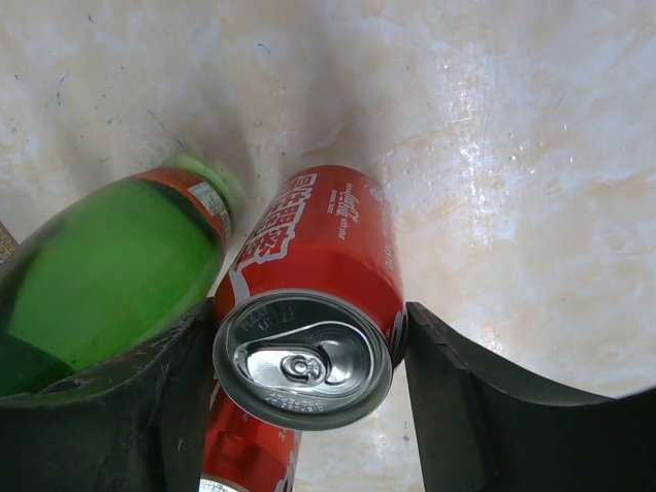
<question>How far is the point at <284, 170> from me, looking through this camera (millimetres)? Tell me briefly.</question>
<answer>The camera is 213 mm from the point at <284, 170>.</answer>
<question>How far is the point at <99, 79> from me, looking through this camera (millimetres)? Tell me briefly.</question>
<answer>The camera is 201 mm from the point at <99, 79>.</answer>
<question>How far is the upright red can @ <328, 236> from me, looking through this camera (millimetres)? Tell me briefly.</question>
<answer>The camera is 125 mm from the upright red can @ <328, 236>.</answer>
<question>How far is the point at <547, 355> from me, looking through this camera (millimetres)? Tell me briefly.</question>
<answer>The camera is 250 mm from the point at <547, 355>.</answer>
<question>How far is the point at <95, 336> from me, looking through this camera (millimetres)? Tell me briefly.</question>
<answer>The camera is 124 mm from the point at <95, 336>.</answer>
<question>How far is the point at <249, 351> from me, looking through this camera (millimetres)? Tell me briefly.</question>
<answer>The camera is 117 mm from the point at <249, 351>.</answer>
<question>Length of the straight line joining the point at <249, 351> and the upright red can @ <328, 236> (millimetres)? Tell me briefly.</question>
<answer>The distance is about 41 mm.</answer>
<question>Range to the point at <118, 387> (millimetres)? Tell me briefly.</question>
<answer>It's roughly 70 mm from the lens.</answer>
